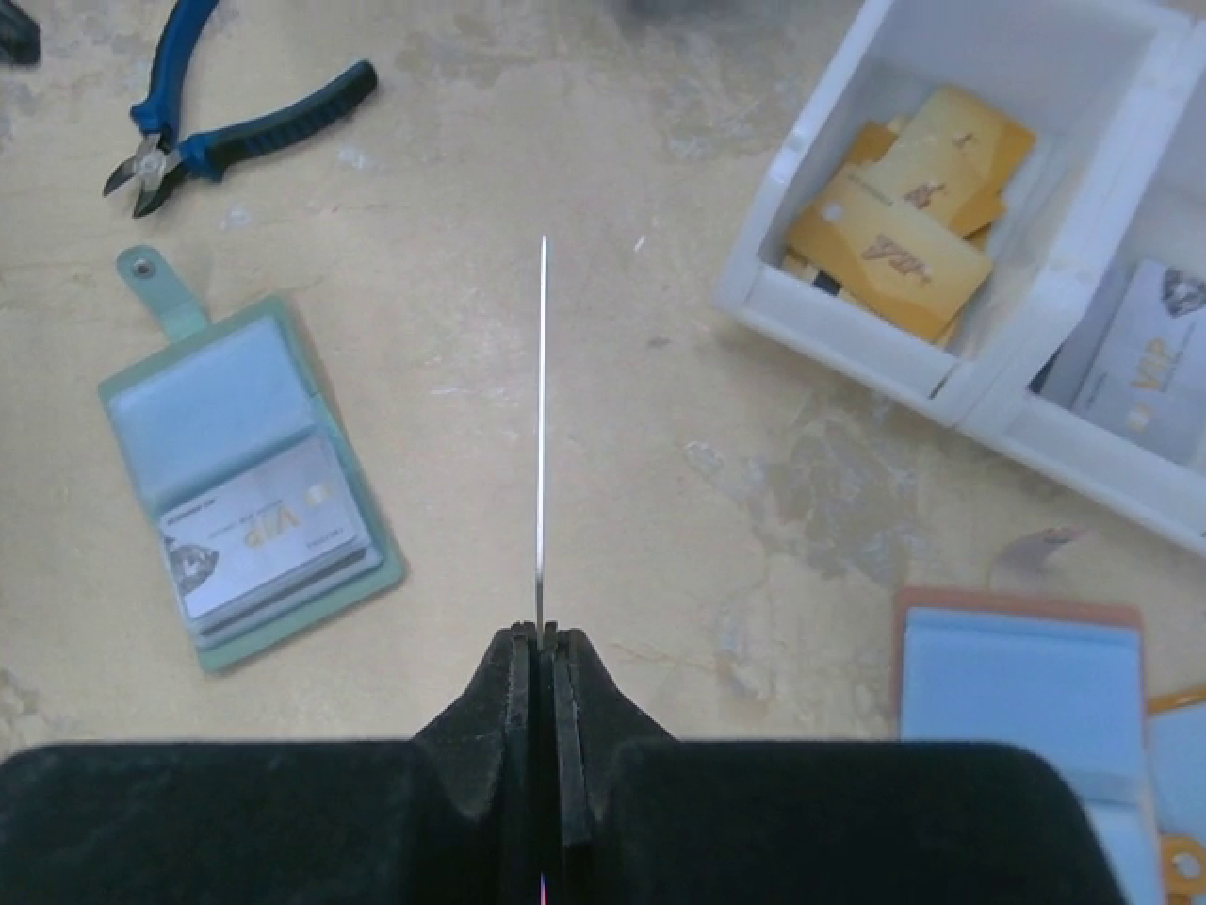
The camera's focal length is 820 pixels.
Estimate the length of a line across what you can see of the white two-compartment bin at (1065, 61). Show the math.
Physical span: about 12.4 cm
Edge pixels: (810, 100), (1099, 237)
Span in the image = sqrt((1099 - 810)^2 + (237 - 100)^2) = 320 px
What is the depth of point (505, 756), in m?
0.082
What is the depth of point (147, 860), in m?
0.031
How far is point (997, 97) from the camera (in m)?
0.398
